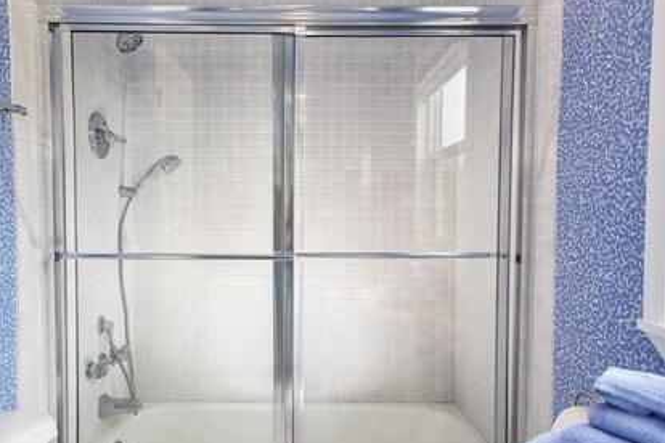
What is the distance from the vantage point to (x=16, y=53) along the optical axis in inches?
60.7

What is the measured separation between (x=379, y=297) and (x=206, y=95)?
0.90 metres

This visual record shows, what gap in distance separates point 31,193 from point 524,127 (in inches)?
61.8

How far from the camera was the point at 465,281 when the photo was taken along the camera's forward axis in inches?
72.2

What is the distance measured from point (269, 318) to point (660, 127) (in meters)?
1.25

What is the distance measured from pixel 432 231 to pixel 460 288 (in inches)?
8.5

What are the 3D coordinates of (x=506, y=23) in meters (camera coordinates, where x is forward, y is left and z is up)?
(1.74, -0.55, 0.63)

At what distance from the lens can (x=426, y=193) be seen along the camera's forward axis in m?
1.81

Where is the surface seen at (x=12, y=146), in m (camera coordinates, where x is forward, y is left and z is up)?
(1.50, 0.92, 0.21)

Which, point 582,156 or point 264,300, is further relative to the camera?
point 264,300

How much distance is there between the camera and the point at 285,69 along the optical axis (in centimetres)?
175

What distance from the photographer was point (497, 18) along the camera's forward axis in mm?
1730

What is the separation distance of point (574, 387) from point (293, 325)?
0.87m

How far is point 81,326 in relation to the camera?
1.77 m

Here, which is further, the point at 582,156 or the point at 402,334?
the point at 402,334

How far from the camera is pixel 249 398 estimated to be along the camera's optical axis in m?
1.85

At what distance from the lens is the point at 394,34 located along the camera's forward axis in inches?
69.8

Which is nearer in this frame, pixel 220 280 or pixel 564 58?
pixel 564 58

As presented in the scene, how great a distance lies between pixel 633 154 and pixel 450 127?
0.68 metres

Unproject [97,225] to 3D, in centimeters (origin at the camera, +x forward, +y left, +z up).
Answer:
(174, 78, -1)

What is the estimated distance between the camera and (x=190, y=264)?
1817 mm
